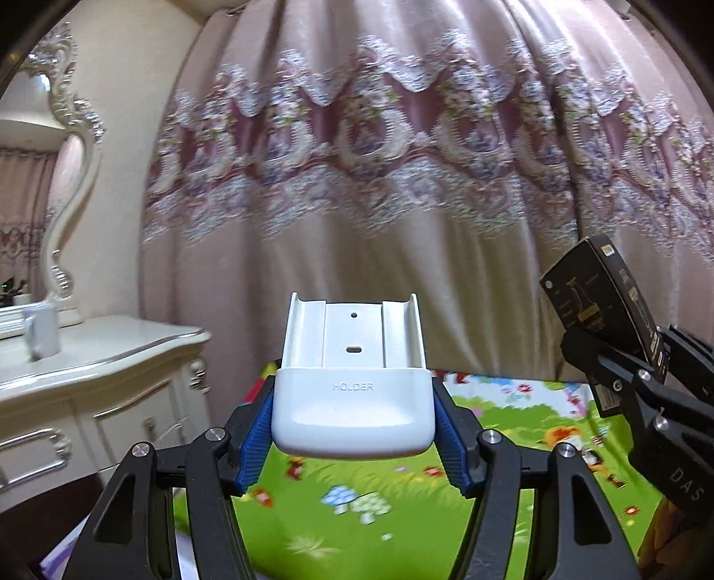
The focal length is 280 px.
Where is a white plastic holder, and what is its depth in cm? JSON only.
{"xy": [354, 402], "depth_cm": 10.0}
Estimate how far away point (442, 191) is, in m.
0.621
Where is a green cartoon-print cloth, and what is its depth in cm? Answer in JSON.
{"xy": [402, 513], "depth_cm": 30.8}
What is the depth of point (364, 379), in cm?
10.6
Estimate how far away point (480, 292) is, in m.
0.645
